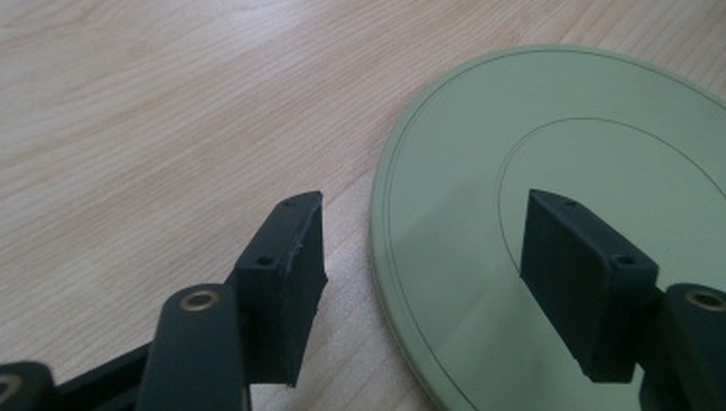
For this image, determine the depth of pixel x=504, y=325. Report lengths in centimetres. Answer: 9.7 centimetres
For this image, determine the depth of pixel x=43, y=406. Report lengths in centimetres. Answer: 5.3 centimetres
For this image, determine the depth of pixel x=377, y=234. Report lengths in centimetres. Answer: 13.0 centimetres
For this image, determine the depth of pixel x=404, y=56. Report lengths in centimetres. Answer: 17.7 centimetres
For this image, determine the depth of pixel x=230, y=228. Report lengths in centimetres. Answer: 13.8 centimetres
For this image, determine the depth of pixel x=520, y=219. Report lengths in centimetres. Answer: 12.0 centimetres
